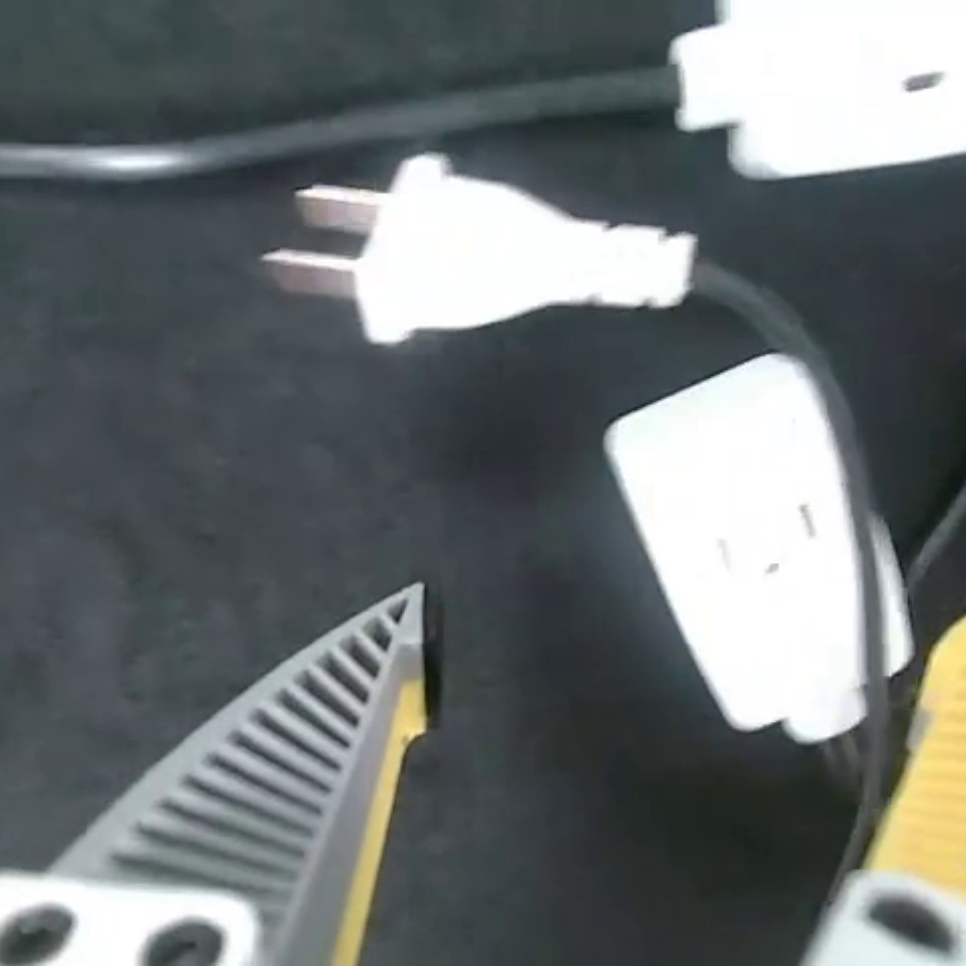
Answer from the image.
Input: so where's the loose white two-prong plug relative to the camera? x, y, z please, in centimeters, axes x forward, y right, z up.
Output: (11.7, -0.2, 2.8)
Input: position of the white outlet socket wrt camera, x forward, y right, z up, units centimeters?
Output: (13.1, 4.0, -0.9)
